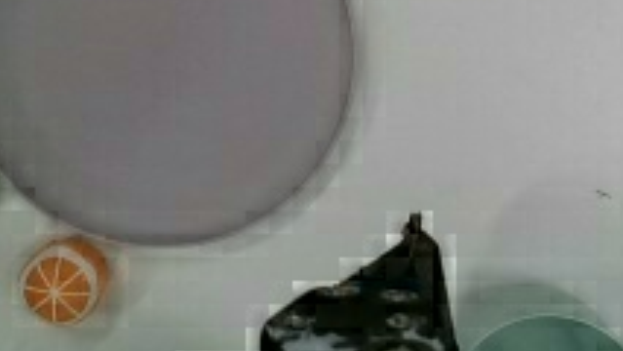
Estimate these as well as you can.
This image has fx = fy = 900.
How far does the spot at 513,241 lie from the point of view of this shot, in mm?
544 millimeters

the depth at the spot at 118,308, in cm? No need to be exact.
56 centimeters

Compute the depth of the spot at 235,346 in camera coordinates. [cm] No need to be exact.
56 centimeters

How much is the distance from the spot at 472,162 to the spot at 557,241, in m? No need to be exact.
0.07 meters

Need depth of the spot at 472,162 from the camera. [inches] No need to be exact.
21 inches

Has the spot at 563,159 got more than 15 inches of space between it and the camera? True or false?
true

